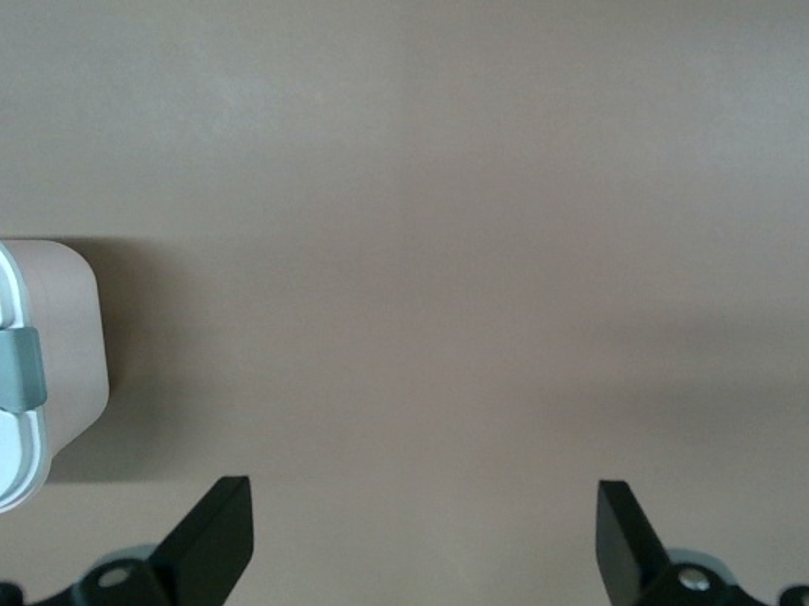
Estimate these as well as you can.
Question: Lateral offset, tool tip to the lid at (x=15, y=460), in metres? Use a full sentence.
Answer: Measured sideways from the fingers, the position of the lid at (x=15, y=460) is 0.337 metres to the left.

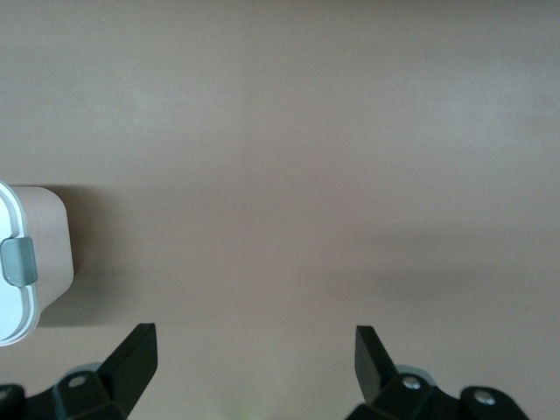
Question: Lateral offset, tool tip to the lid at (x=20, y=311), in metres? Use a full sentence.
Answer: Measured sideways from the fingers, the position of the lid at (x=20, y=311) is 0.335 metres to the left.

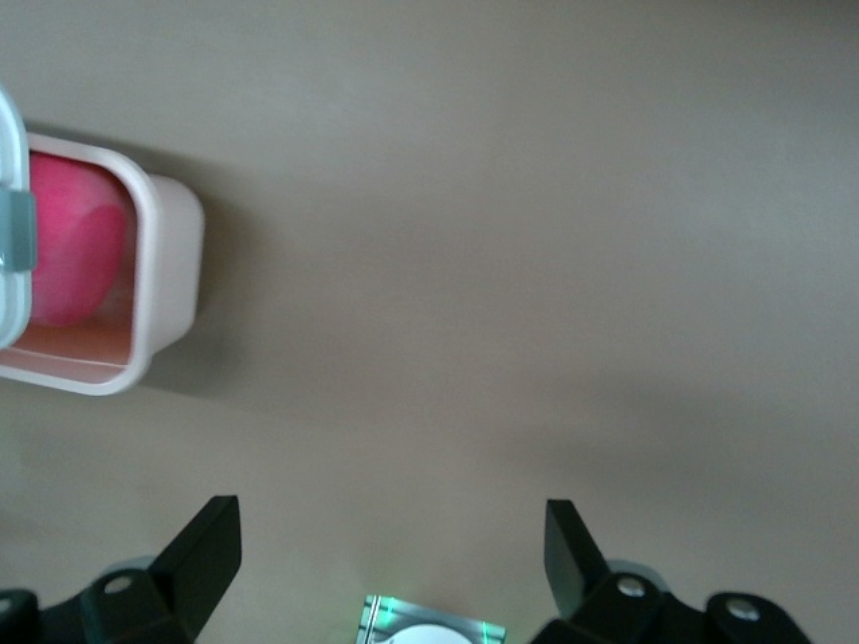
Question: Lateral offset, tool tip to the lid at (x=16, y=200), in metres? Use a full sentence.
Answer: Measured sideways from the fingers, the position of the lid at (x=16, y=200) is 0.307 metres to the left.

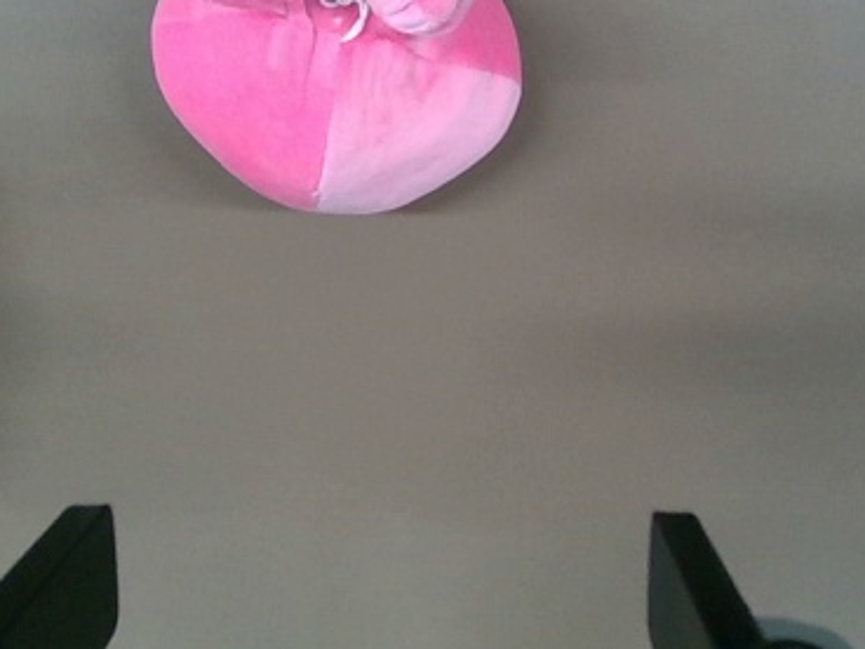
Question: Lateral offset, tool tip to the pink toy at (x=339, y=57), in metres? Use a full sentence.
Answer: Measured sideways from the fingers, the position of the pink toy at (x=339, y=57) is 0.034 metres to the left.

